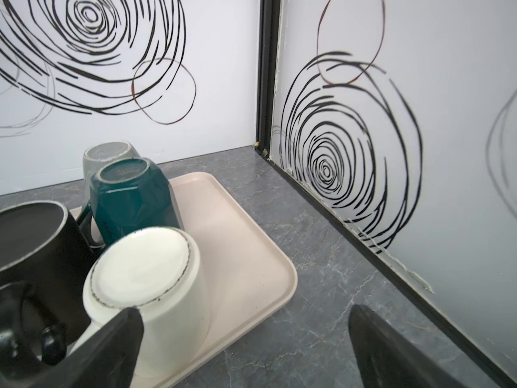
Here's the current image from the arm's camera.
**Along the line the hand is pointing, how far ahead of the fingertips does the dark teal mug at <131, 202> lie?**
105 millimeters.

**By how much, and which way, is the dark teal mug at <131, 202> off to the side of the gripper?**
Left 101 millimeters.

**teleop check: sideways distance from claw to the beige tray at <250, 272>?**
Right 4 millimeters.

**How far forward along the gripper's axis does the beige tray sit relative to the gripper's fingertips?**
122 millimeters.

